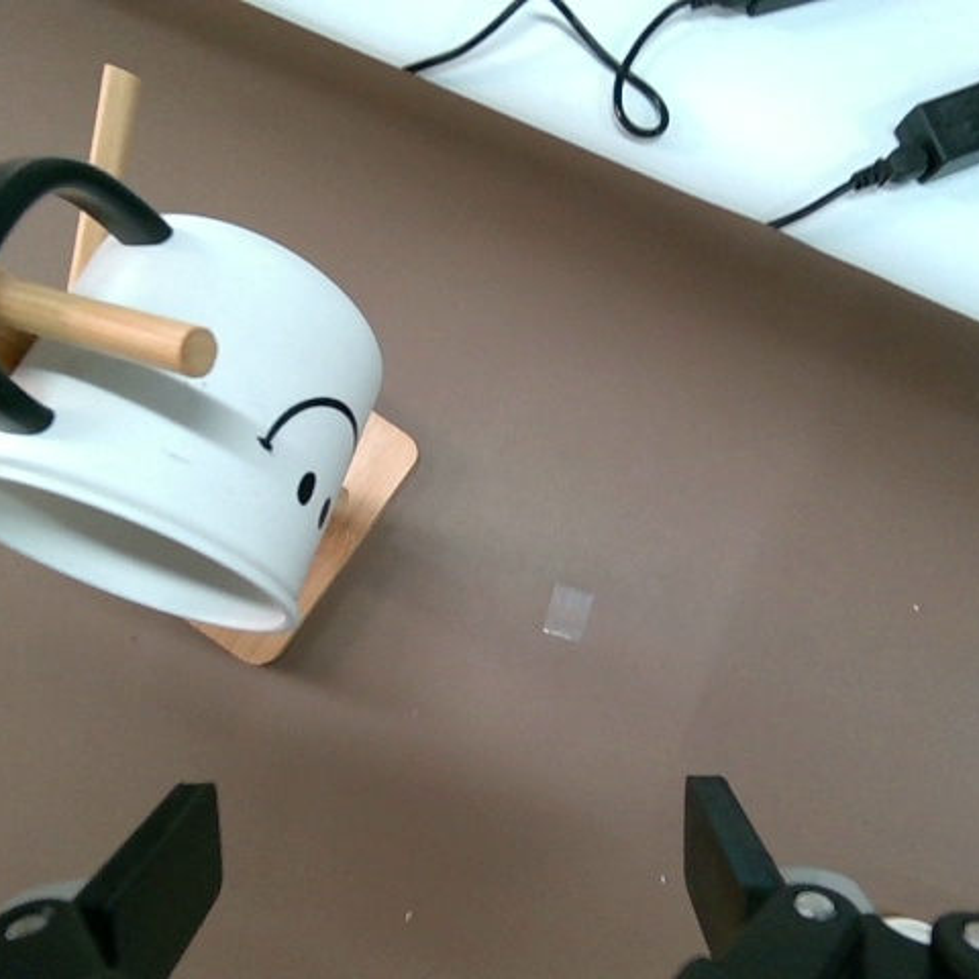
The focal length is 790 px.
wrist-cam fingertip alignment to the white smiley-face mug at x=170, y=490 ... Left 2.5 inches and up 2.5 inches.
tool tip to the white smiley-face mug along axis ... 0.6 inches.
